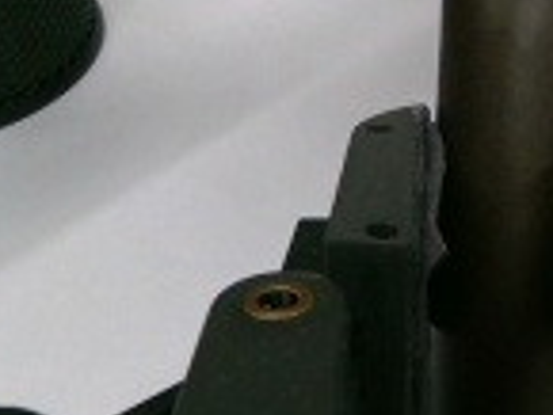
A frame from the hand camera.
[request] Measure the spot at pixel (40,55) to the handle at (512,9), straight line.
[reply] About 179mm
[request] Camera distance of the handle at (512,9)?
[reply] About 85mm
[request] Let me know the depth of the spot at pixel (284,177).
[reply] About 221mm
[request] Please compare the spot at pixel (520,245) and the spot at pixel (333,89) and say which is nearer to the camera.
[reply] The spot at pixel (520,245)
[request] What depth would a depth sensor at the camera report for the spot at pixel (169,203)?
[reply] About 220mm
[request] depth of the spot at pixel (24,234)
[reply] About 218mm
